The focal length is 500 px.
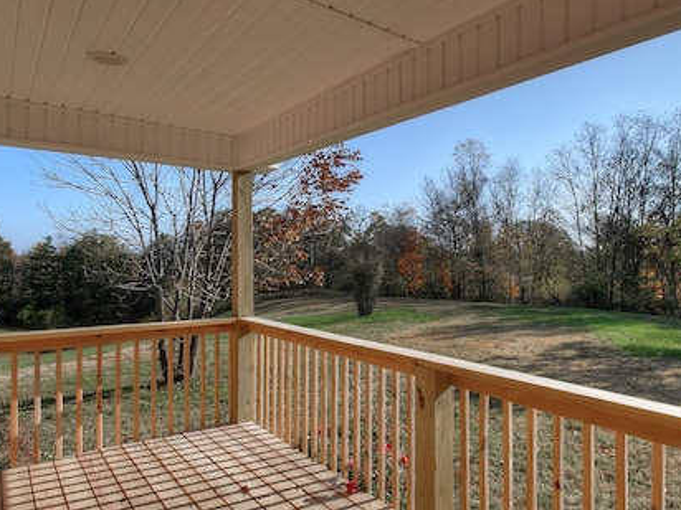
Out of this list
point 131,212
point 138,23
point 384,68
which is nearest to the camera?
point 138,23

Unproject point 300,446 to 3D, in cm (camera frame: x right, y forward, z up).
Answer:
(-30, 385, -149)

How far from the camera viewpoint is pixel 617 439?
174 centimetres

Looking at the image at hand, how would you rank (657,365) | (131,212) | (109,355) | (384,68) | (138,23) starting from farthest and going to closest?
1. (109,355)
2. (131,212)
3. (657,365)
4. (384,68)
5. (138,23)

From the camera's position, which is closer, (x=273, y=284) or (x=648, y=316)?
(x=648, y=316)

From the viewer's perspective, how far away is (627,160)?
722cm

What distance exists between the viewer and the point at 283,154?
3.94 m

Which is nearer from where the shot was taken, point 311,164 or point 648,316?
point 648,316

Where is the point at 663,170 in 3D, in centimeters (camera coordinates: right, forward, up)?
(441, 642, 115)

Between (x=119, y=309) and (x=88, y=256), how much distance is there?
215 centimetres

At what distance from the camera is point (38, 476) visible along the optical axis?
138 inches

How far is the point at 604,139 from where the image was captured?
26.1ft

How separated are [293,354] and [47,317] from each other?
38.9 ft

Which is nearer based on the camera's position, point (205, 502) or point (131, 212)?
point (205, 502)

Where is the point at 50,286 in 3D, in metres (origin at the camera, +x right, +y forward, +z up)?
(-7.38, 13.53, -0.83)

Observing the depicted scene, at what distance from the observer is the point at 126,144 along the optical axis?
13.2ft

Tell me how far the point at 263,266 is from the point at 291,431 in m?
4.53

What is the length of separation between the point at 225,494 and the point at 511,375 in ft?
6.65

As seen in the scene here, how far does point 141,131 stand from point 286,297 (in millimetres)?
6311

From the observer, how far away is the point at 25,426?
6.65m

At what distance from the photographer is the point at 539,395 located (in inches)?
76.1

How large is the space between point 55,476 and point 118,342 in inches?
40.0

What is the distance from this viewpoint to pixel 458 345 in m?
7.65
